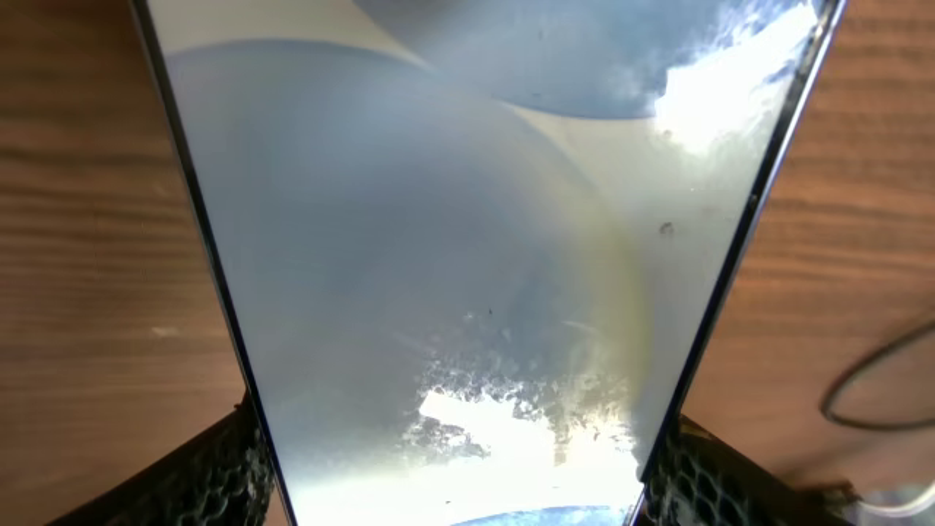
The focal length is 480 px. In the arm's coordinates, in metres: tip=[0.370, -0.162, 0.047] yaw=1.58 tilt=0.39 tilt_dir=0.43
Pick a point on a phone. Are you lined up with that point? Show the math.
Phone: pixel (478, 167)
Spot straight below the gripper: (463, 431)
Gap right in the image ≈ 0.004 m
Gap up in the image ≈ 0.058 m
Image right, in the arm's axes = (cos(yaw), sin(yaw)) = (cos(1.58), sin(1.58)) = (-0.009, 1.000)
Image up, in the arm's axes = (-sin(yaw), cos(yaw)) = (-1.000, -0.009)
Move = gap right × image right + gap up × image up = 0.004 × (-0.009, 1.000) + 0.058 × (-1.000, -0.009) = (-0.058, 0.003) m
New position = tip + move = (0.370, -0.162) + (-0.058, 0.003) = (0.312, -0.159) m
Distance to move = √((-0.058)² + 0.003²) = 0.058 m
Lined up (within 0.02 m)? 0.058 ≥ 0.02, so no
